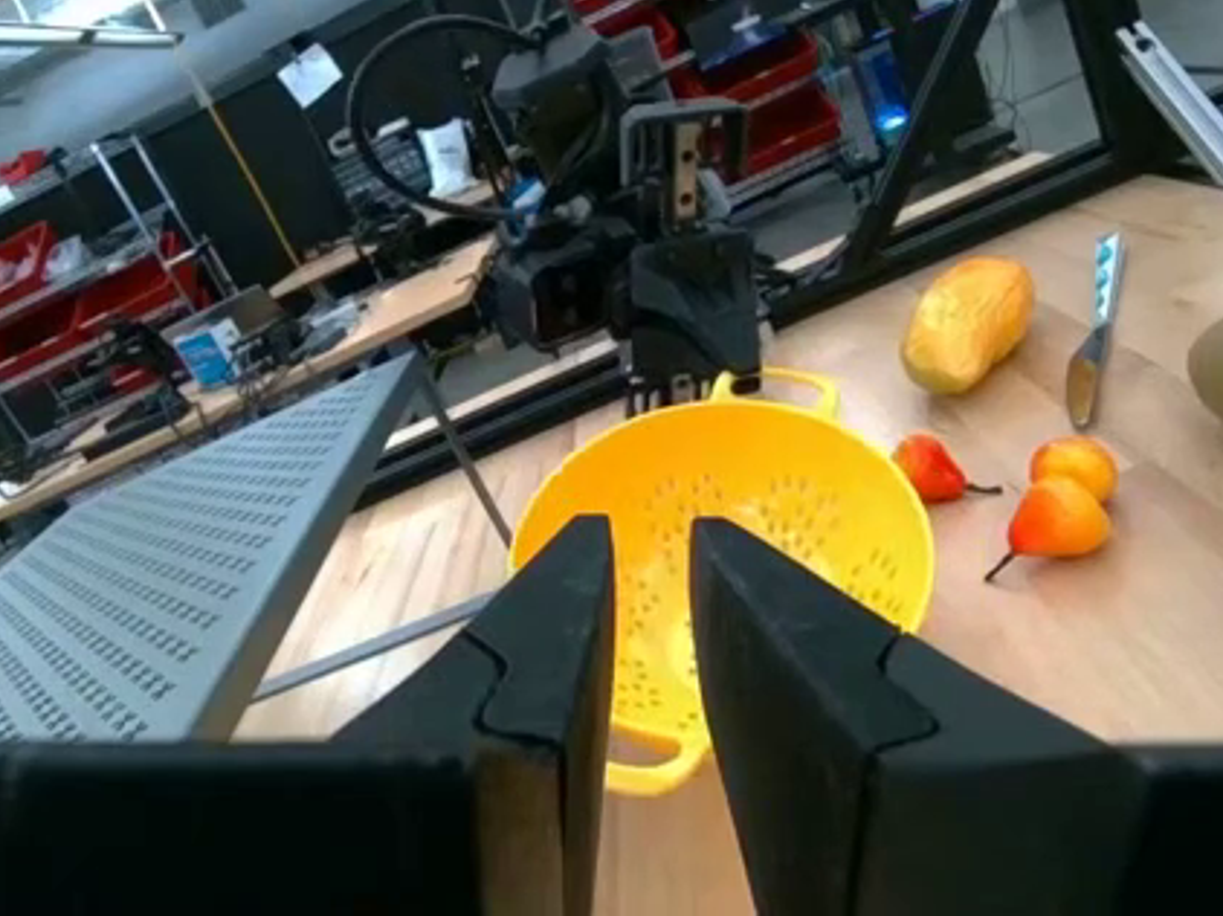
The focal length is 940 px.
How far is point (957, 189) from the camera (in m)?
0.806
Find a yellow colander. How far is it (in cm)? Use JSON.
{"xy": [757, 465], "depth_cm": 37.8}
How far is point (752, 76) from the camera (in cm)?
448.7
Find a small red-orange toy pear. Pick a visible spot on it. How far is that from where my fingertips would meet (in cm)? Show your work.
Where the fingertips would meet: at (657, 567), depth ≈ 11.0 cm
Small red-orange toy pear: at (1062, 523), depth ≈ 35.8 cm
Forward = object depth − fingertip depth = 35.8 − 11.0 = 24.8 cm
Right of the fingertips ≈ 17.8 cm
Down from the fingertips ≈ 2.7 cm
Total distance = √(forward² + right² + down²) = √(24.8² + 17.8² + 2.7²) = 30.6 cm
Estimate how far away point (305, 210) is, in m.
4.871
